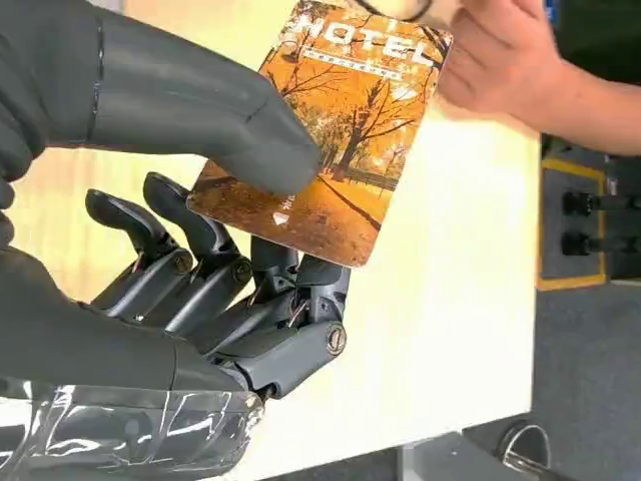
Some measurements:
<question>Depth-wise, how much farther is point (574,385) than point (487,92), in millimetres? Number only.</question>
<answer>1586</answer>
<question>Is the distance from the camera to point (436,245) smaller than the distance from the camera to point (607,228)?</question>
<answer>yes</answer>
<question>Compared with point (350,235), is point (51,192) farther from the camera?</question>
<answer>yes</answer>
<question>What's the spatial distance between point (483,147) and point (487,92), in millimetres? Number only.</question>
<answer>70</answer>
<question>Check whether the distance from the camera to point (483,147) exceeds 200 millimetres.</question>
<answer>yes</answer>
